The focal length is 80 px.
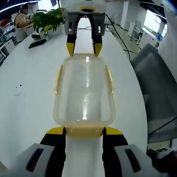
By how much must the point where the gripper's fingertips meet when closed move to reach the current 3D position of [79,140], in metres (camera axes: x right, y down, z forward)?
(-0.019, 0.100, 0.075)

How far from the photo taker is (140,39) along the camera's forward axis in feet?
6.421

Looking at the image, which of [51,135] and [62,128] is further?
[62,128]

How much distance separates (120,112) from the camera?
248 millimetres

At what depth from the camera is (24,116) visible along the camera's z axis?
21.5 cm

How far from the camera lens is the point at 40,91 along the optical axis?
0.900ft

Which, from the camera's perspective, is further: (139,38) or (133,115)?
(139,38)

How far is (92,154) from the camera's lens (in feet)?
0.573

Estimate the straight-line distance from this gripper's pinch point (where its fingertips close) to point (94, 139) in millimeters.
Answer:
130

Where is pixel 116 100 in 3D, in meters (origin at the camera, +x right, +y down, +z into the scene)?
(0.105, 0.043, 0.270)

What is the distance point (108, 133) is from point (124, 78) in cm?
29.6

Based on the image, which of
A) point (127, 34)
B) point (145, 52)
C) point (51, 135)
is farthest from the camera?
point (127, 34)

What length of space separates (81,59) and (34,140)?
31.0 centimetres

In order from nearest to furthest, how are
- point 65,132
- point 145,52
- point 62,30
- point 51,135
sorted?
point 51,135 < point 65,132 < point 145,52 < point 62,30

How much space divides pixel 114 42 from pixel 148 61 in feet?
1.079

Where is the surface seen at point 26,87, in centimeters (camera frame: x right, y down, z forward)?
(-28.4, -0.6, 27.8)

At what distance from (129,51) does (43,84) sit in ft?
8.070

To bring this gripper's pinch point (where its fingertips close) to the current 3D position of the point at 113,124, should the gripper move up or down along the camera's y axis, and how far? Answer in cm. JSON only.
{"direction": "down", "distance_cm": 6.1}

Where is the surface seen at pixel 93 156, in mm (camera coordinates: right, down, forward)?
(20, 208, 170)

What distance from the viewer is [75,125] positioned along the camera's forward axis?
0.105m

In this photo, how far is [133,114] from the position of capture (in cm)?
24.4

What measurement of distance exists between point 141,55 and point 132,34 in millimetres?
3179

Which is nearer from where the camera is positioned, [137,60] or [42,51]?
[137,60]

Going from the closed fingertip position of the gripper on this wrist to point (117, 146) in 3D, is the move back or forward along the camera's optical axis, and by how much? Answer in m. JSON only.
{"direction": "back", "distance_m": 0.067}

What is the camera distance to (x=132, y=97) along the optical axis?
279 mm

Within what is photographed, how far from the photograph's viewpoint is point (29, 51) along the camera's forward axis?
0.445 m

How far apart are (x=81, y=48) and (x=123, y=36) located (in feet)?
10.446
